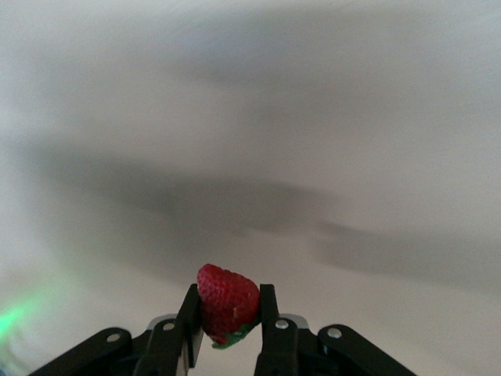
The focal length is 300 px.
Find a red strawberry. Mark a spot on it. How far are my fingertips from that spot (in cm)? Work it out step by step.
Where the fingertips would meet: at (232, 299), depth ≈ 16.4 cm
Red strawberry: at (228, 295), depth ≈ 13.8 cm
Ahead = object depth - fingertip depth = 13.8 - 16.4 = -2.6 cm
Right of the fingertips ≈ 0.0 cm
Down from the fingertips ≈ -1.1 cm
Straight-line distance = √(ahead² + right² + down²) = √((-2.6)² + 0.0² + (-1.1)²) = 2.8 cm
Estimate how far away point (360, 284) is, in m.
0.215
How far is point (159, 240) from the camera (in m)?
0.282
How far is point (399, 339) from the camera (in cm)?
22.2
